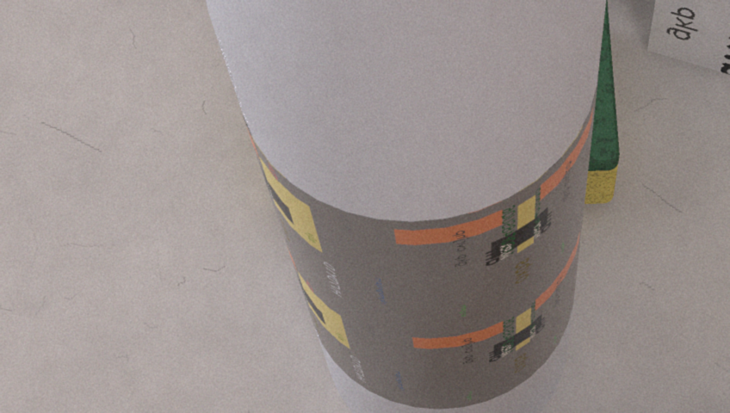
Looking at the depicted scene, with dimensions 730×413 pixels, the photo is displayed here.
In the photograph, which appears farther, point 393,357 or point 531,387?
point 531,387

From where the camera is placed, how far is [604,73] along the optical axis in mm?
408

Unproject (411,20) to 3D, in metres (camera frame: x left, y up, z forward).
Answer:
(-0.008, 0.030, 0.208)

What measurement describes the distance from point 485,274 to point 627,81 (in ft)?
0.599

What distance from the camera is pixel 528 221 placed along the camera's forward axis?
10.51 inches

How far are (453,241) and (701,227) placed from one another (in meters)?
0.175

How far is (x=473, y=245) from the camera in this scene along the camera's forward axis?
0.265m

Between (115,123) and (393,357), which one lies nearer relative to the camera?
(393,357)

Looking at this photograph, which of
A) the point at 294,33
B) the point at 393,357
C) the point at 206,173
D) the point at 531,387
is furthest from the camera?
the point at 206,173

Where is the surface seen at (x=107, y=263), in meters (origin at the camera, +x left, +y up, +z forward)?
(0.086, -0.019, 0.426)

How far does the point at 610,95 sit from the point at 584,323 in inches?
2.85

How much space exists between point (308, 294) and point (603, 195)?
12.8 centimetres

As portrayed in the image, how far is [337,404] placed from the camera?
1.293 ft

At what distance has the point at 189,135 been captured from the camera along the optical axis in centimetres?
44.7

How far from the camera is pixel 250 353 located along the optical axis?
15.95 inches

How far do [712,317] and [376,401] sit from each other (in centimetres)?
11.2

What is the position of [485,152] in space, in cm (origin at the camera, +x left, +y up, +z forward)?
(-2.2, 1.0, 23.4)

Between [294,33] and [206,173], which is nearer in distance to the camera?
[294,33]

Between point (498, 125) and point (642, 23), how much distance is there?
240 mm

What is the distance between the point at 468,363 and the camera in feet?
1.053

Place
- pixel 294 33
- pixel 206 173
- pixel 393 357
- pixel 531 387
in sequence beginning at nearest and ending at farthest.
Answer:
1. pixel 294 33
2. pixel 393 357
3. pixel 531 387
4. pixel 206 173

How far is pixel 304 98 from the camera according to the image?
22.3 centimetres

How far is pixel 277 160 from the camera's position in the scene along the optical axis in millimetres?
255
